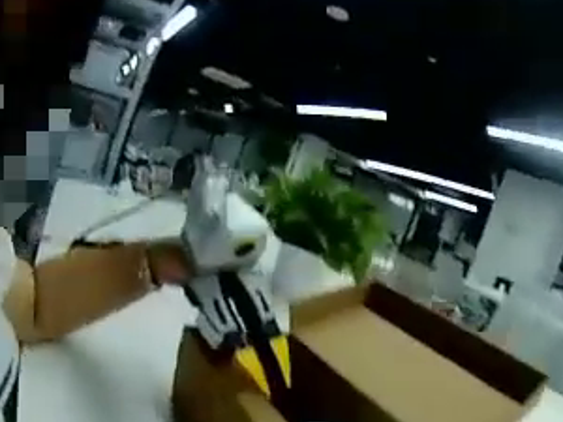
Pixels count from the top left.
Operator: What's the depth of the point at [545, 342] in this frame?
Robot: 40.6 in
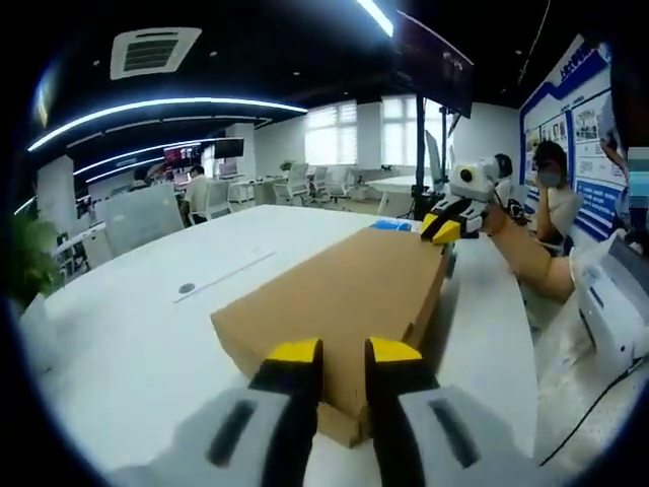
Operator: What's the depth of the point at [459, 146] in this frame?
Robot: 132.1 in
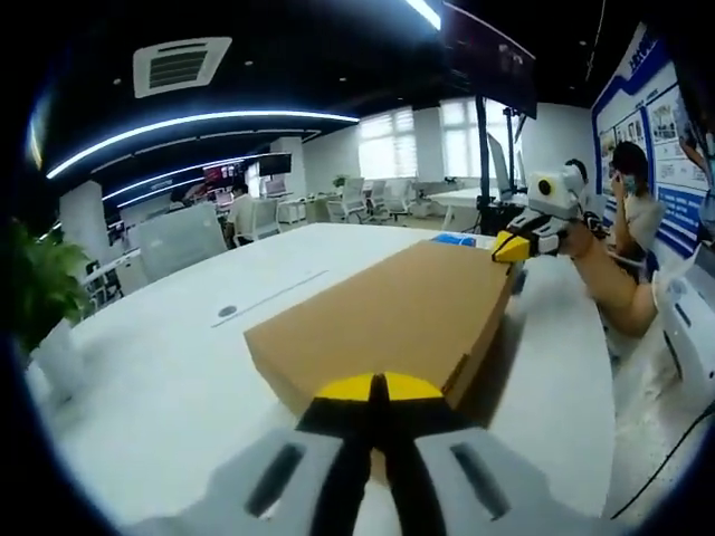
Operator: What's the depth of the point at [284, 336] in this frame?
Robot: 6.4 in
